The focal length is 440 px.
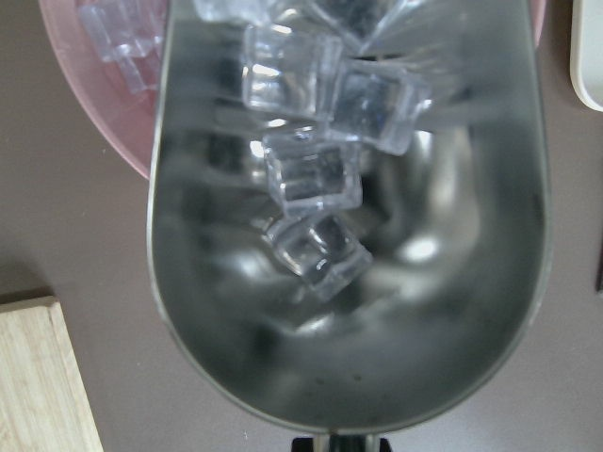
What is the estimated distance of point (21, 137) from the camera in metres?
0.236

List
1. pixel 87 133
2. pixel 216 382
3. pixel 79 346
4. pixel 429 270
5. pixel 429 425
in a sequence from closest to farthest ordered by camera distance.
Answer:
pixel 216 382 → pixel 429 270 → pixel 87 133 → pixel 79 346 → pixel 429 425

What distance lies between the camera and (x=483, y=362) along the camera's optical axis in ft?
0.378

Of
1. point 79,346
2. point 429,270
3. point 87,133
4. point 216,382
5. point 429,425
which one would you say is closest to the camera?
point 216,382

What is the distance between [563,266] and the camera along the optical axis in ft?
1.094

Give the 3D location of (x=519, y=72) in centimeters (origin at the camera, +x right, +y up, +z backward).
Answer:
(5.8, 4.1, -11.7)

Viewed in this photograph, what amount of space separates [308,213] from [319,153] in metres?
0.018

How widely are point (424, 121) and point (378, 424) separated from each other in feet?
0.279

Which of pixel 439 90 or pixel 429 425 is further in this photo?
pixel 429 425

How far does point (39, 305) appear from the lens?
24.2 centimetres

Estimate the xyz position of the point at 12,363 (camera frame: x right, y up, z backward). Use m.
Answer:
(-0.164, -0.079, -0.246)

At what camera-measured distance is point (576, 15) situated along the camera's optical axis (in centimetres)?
28.5

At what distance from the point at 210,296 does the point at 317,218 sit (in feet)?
0.122

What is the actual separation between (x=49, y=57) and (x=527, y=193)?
23.8 centimetres

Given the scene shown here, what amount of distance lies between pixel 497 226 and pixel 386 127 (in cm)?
4.2

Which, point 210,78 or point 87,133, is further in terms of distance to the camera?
point 87,133

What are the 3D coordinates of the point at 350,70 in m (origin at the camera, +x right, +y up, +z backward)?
(0.013, 0.042, -0.118)

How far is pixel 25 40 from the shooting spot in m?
0.226

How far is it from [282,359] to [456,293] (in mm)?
53

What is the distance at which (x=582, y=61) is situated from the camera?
0.958 ft

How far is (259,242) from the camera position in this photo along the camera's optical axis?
126 millimetres

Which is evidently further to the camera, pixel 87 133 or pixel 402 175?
pixel 87 133

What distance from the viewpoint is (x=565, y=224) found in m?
0.325
